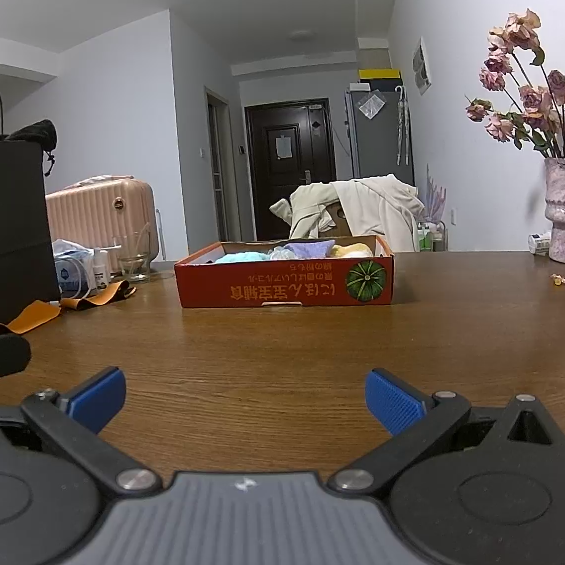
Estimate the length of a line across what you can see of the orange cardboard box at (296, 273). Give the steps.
Physical size ~ 32.5 cm
Endpoints: (176, 278), (394, 269)
Size in the image = sqrt((394 - 176)**2 + (278 - 269)**2) = 218 px
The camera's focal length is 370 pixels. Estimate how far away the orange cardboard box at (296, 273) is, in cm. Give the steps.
Distance from the camera = focal length * physical size / size in the image = 370 * 32.5 / 218 = 55.2 cm
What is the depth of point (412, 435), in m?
0.07
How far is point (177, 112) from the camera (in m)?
2.95
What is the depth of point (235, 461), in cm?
23.0
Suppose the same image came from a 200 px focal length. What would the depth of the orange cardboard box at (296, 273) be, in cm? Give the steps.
Distance from the camera = focal length * physical size / size in the image = 200 * 32.5 / 218 = 29.8 cm
